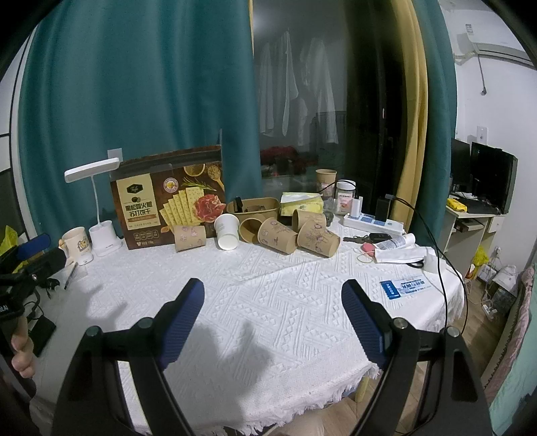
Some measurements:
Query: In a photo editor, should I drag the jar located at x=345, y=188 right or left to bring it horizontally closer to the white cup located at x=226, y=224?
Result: left
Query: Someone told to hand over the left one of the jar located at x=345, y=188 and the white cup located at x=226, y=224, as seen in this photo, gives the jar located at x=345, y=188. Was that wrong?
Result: yes
